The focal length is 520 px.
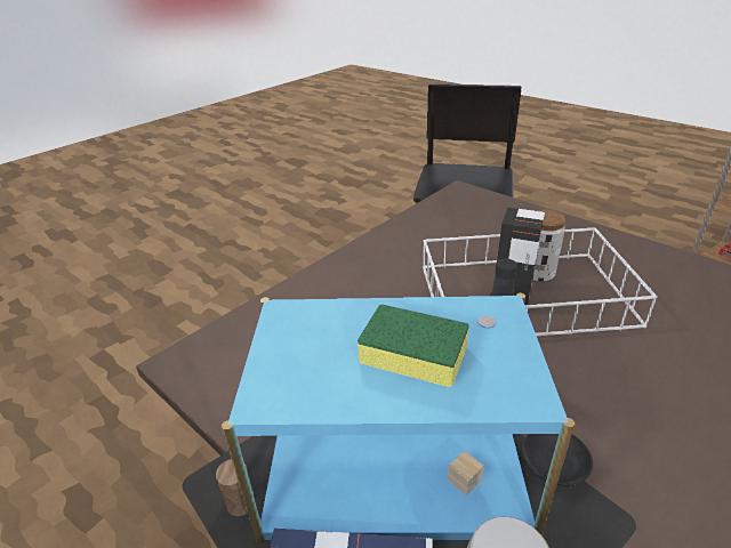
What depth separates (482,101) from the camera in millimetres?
2385

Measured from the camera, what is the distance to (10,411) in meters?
1.968

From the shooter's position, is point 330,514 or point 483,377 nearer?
point 483,377

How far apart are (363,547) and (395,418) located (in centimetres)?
19.1

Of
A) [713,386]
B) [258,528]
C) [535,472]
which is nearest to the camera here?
[258,528]

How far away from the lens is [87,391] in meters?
2.041

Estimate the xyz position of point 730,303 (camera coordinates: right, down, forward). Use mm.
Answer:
(717, 57, 1014)

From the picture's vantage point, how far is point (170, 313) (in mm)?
2431

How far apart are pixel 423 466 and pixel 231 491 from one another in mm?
259

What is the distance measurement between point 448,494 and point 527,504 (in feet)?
0.331

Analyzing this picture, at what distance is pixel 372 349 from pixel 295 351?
103mm

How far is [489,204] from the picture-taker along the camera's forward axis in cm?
139.3

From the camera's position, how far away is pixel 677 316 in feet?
3.235

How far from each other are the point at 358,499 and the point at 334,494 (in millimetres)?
33

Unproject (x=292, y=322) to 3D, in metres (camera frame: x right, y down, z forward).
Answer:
(-0.093, 0.063, 0.665)

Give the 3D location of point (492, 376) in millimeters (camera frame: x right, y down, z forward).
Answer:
(142, 114, 574)

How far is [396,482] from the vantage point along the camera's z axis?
0.700 meters

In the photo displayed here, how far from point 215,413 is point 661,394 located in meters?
0.721

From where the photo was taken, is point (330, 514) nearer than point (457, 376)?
No

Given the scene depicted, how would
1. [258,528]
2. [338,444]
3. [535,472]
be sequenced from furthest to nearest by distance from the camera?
[338,444], [535,472], [258,528]

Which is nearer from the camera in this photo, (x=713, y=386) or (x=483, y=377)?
(x=483, y=377)

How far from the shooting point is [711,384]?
2.772 ft

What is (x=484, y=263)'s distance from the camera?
45.44 inches
